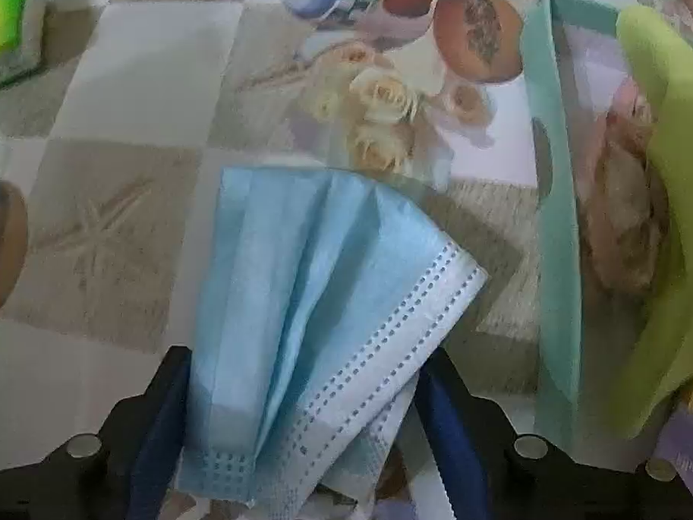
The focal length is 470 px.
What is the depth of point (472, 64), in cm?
15.4
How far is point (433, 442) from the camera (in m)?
0.100
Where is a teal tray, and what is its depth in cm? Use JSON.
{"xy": [560, 340], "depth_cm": 10.5}
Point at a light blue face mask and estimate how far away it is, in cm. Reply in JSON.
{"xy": [332, 288], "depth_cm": 10.8}
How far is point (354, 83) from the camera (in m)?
0.153
